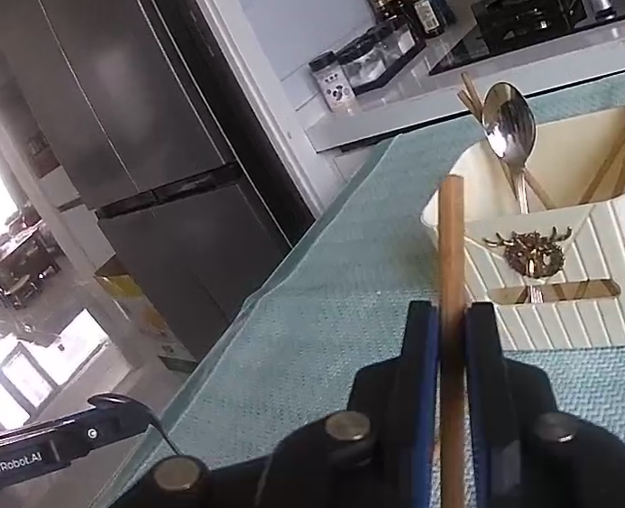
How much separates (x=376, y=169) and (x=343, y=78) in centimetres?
26.5

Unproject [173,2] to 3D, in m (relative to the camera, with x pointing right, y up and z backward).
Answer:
(-0.288, 0.463, -0.968)

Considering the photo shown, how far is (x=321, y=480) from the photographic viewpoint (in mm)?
73

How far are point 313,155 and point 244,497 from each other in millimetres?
1029

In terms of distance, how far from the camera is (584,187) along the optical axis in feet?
1.284

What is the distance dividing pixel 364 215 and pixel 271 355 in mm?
262

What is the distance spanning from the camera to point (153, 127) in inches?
49.61

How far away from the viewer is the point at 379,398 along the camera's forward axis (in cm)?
9.3

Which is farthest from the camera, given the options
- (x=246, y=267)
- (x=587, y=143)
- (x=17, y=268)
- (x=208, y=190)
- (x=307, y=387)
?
(x=17, y=268)

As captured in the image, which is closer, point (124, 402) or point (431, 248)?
point (124, 402)

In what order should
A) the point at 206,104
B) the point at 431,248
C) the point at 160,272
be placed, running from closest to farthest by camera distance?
the point at 431,248
the point at 206,104
the point at 160,272

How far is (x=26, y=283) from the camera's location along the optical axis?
15.461ft

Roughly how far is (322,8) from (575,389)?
1.041 metres

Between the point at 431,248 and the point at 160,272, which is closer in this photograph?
the point at 431,248

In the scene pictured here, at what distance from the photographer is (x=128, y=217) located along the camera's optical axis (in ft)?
5.305

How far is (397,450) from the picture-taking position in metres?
0.078

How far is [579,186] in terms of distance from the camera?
396 mm

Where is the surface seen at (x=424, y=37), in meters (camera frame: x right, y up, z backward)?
(0.262, 0.528, -1.262)

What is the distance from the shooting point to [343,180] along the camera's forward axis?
1117mm

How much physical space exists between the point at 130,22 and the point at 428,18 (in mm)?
716

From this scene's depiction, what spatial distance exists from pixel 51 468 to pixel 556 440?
0.785 feet

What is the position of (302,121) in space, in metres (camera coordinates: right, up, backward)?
(-0.023, 0.257, -1.070)

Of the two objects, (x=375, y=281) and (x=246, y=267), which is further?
(x=246, y=267)
